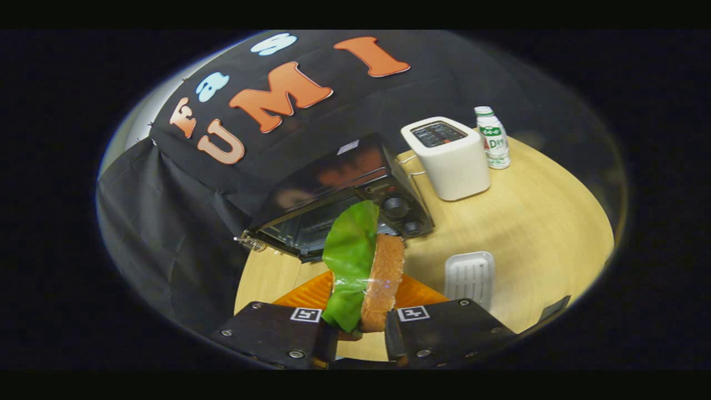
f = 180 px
For the log: distance between the brown bread slice at (384,278) and the orange plate at (414,291)?
0.023 meters.
Find the depth of the orange plate at (414,291).
Options: 0.042 meters | 0.092 meters | 0.062 meters | 0.029 meters
0.092 meters
Where along the depth axis is the brown bread slice at (384,278), counting from the camera?
Options: 0.224 meters | 0.141 meters | 0.056 meters | 0.089 meters
0.089 meters
how far away is the white toaster at (450,161) from the camera in this shot
Options: 0.419 meters | 0.674 meters | 0.161 meters | 0.260 meters
0.260 meters
From this vantage point, how far off is the white ridged tray at (469,275)?
Options: 0.215 meters | 0.435 meters | 0.106 meters | 0.052 meters
0.215 meters
So is the spot at (490,244) further from the camera than 0.53 meters, would you say?
Options: No | Yes
No
Please determine whether the small bottle at (493,139) is closer to the camera than the spot at (414,112).
Options: No | Yes
Yes
